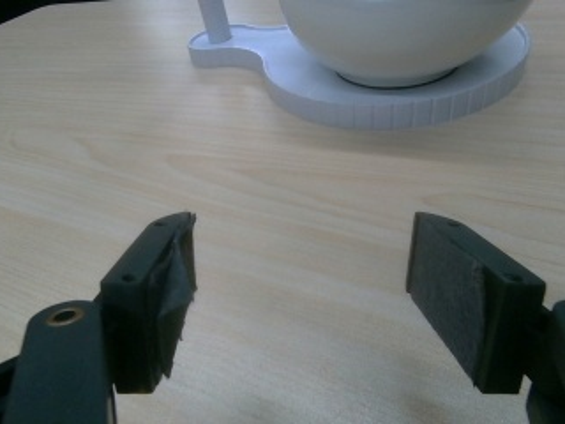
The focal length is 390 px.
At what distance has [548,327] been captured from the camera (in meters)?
0.066

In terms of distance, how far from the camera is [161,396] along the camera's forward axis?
0.133m

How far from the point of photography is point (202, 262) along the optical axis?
17.4 cm

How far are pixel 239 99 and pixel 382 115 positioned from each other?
4.29 inches

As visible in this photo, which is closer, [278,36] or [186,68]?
[278,36]

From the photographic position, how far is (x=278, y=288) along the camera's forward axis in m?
0.158

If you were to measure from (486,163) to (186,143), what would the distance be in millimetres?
173

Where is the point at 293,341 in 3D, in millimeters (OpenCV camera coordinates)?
(4, 47, 140)

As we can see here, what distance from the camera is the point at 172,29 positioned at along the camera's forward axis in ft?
1.381

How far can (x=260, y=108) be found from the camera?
26.4 cm

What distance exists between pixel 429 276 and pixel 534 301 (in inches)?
1.01

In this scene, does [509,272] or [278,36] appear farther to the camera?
[278,36]

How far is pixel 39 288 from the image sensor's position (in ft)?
0.586

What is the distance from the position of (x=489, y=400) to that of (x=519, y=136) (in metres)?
0.143

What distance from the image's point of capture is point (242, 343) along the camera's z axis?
143 millimetres

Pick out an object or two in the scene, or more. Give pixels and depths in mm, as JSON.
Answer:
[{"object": "bowl", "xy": [396, 36], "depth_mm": 187}]

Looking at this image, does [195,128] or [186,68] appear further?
[186,68]

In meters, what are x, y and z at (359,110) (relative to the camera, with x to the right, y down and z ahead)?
(0.044, -0.058, 0.222)
